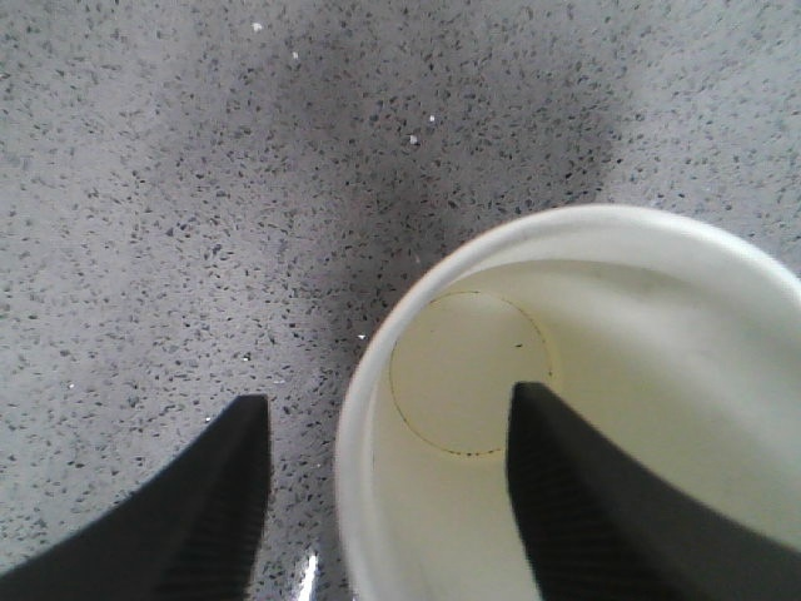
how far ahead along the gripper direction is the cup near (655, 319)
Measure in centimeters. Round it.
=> 3 cm
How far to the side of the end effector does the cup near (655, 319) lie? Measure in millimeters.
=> Right: 62 mm
